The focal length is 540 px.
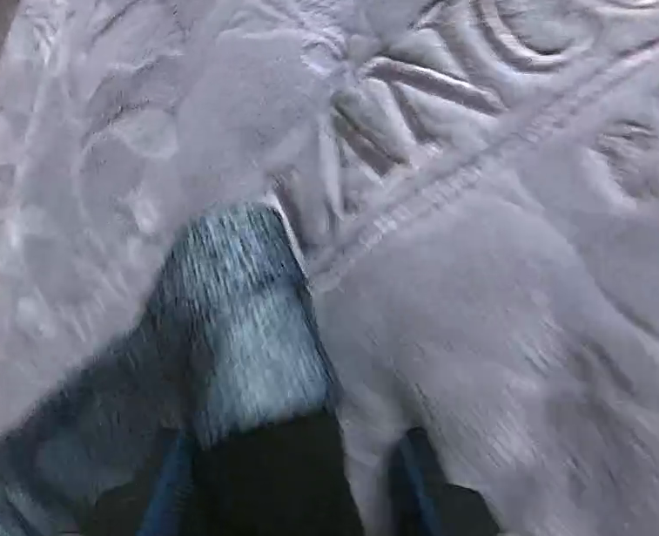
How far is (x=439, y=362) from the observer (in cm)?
12.7

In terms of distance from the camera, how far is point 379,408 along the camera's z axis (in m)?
0.14

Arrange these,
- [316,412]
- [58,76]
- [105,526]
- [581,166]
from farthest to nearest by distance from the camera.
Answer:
[58,76]
[316,412]
[581,166]
[105,526]

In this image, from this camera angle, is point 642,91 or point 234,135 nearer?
point 642,91

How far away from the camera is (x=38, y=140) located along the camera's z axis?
0.847 ft

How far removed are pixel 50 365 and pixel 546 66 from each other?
257 mm

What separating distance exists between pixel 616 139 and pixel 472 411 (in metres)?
0.07

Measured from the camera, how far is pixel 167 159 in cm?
18.8

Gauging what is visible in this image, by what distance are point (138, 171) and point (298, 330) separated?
0.10m

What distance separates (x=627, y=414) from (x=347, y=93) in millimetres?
106

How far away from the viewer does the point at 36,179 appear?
0.26 m

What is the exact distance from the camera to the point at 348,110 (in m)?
0.14

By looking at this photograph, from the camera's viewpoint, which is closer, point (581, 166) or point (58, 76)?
point (581, 166)

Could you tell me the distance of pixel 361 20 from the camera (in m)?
0.14

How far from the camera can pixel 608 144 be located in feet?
0.34

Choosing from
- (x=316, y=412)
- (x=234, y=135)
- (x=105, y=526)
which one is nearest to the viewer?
(x=105, y=526)

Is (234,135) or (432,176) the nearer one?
(432,176)

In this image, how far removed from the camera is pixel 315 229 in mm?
148

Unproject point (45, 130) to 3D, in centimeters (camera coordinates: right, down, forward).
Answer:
(-15.0, -7.6, 25.2)

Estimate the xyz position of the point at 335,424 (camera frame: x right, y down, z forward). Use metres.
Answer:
(0.002, 0.040, 0.133)

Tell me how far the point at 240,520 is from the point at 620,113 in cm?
12.7

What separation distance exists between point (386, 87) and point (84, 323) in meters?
0.17

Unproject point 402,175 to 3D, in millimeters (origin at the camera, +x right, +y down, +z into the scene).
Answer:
(18, -23, 132)
